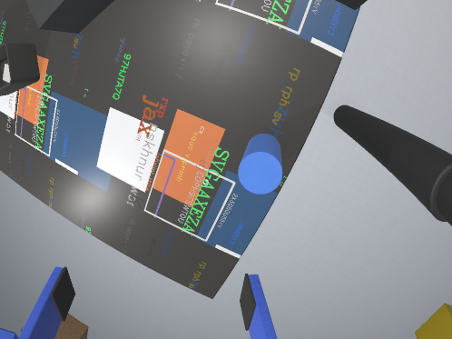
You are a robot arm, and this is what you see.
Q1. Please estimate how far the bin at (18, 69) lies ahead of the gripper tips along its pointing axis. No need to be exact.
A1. About 323 mm.

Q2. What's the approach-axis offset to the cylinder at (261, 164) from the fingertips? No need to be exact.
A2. About 163 mm.

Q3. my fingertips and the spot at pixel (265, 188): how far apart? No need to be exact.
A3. About 188 mm.

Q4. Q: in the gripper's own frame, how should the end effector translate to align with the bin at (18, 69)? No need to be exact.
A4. 258 mm to the left / 86 mm up.

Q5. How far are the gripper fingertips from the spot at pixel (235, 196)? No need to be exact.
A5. About 282 mm.

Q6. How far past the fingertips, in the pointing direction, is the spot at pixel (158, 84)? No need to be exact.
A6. About 293 mm.

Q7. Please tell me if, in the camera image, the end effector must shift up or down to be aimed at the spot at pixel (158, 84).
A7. Up.

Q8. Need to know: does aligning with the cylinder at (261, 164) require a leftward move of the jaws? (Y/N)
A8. N.

